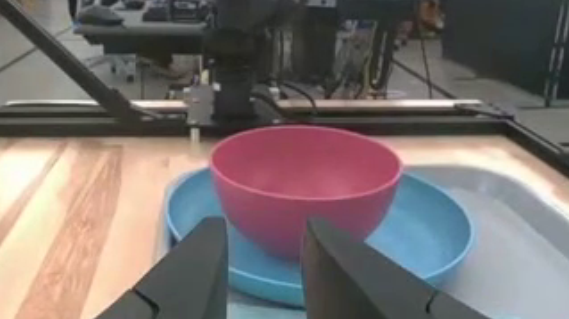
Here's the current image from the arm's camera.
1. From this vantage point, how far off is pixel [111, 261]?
467 millimetres
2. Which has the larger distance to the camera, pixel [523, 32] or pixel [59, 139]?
pixel [523, 32]
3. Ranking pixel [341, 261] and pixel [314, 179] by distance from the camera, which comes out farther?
pixel [314, 179]
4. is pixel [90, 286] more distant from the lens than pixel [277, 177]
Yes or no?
no
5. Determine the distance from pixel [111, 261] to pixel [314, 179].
190 millimetres
